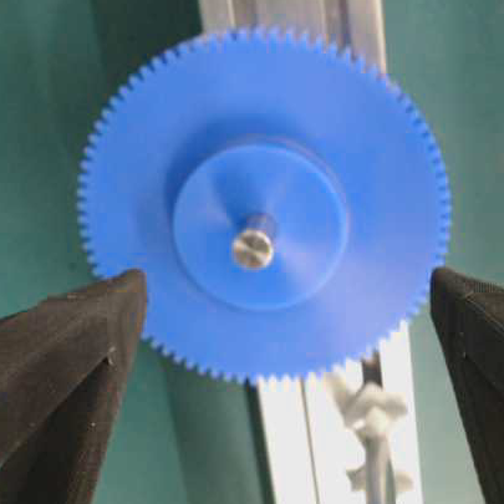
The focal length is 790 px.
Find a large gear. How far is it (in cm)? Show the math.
Position in the image: (301, 116)
Edges: (155, 60), (375, 346)
Apparent size = √((375 - 155)² + (346 - 60)²) = 361 px
True size ≈ 12.0 cm
Distance from the camera = focal length · true size / apparent size = 790 · 12.0 / 361 = 26.3 cm
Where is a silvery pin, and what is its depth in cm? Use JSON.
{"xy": [254, 248], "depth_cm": 23.3}
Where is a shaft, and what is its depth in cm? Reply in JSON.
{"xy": [378, 489], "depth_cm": 28.9}
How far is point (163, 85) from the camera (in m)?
0.246
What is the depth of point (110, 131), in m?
0.252
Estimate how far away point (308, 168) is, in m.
0.242
